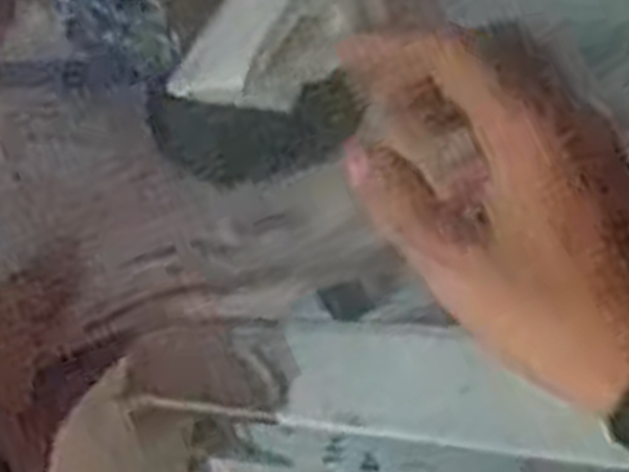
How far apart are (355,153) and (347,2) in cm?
19.8

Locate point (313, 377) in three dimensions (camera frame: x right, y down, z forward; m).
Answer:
(-0.001, 0.069, 0.647)

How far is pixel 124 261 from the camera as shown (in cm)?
53.0

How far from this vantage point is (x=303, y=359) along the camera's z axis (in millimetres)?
647

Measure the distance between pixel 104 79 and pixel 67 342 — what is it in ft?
0.501

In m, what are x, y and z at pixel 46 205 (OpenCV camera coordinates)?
(-0.114, -0.013, 0.553)

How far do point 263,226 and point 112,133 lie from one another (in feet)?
0.348

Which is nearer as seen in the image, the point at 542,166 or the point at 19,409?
the point at 542,166

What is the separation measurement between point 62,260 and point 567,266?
0.222m

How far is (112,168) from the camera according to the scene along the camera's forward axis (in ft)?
1.879

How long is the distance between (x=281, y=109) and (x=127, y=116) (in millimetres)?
71

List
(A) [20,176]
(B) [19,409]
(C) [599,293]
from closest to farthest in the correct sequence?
(C) [599,293], (B) [19,409], (A) [20,176]

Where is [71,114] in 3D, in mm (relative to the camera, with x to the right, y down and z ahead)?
(-110, -55, 590)

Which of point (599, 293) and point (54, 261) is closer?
point (599, 293)

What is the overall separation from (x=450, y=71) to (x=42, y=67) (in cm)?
24.6

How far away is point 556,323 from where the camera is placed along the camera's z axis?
1.282 feet

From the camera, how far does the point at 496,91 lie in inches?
16.21

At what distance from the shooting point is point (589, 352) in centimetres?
38.7

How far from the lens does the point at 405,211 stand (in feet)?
1.391

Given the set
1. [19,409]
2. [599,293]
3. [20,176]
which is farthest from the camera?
[20,176]

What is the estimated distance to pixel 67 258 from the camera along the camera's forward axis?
52.8 centimetres

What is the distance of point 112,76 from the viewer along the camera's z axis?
60.6 cm
